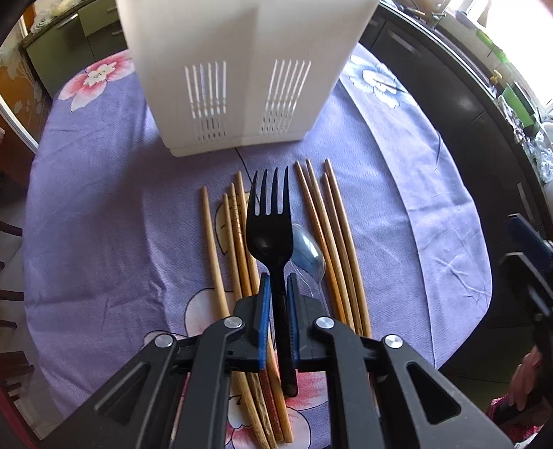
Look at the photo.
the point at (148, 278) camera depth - 145 mm.
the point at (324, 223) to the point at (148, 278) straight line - 149 mm.
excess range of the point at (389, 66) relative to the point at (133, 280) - 380 mm.
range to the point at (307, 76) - 123 mm.
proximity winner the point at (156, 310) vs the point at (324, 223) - The point at (156, 310).
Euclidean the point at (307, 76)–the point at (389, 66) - 681 mm.
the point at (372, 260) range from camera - 183 mm.
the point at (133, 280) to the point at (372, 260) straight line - 202 mm.
